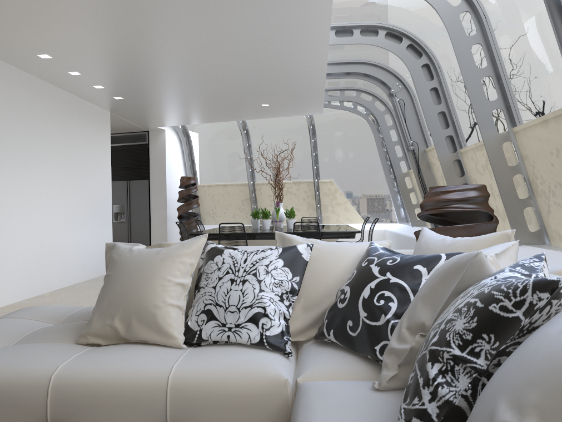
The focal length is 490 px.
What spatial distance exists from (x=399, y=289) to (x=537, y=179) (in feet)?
9.05

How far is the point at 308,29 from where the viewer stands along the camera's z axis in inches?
197

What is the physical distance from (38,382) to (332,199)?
9517 mm

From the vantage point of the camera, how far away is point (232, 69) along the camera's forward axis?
6364 mm

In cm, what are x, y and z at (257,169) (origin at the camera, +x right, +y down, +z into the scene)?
(-55, -96, 1152)

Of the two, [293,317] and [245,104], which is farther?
[245,104]

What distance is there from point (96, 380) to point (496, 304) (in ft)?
4.84

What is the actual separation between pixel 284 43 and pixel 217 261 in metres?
3.74

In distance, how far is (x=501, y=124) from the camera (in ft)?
14.9

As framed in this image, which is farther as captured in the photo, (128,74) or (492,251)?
(128,74)

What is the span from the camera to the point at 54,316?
289 cm

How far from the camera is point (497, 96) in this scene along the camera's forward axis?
446cm

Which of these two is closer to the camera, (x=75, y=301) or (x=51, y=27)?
(x=51, y=27)

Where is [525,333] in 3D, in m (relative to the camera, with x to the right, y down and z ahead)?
(0.51, 0.25, 1.03)

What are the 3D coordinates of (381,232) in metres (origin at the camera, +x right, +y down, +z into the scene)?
(2.12, 0.45, 10.45)

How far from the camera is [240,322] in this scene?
2.11 metres

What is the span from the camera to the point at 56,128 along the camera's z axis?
7057 mm

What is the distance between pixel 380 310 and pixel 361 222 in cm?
932

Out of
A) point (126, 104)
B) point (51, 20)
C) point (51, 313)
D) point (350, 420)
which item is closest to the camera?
point (350, 420)

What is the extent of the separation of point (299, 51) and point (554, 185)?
124 inches

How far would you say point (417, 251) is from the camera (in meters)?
2.34

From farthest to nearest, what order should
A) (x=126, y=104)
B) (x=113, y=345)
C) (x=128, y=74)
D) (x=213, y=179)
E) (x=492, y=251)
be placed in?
(x=213, y=179)
(x=126, y=104)
(x=128, y=74)
(x=113, y=345)
(x=492, y=251)

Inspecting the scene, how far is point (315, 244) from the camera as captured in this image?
244 cm
